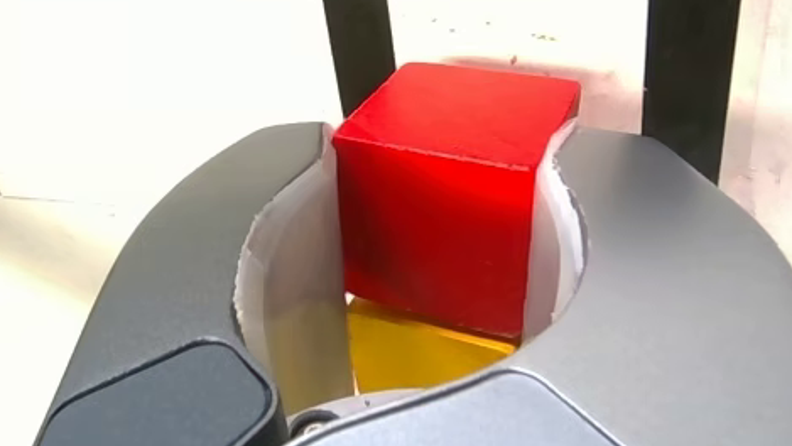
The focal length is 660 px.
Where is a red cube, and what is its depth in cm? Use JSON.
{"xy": [455, 193], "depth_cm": 11.3}
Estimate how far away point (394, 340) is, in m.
0.133
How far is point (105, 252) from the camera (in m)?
0.266
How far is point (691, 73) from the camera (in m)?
0.152
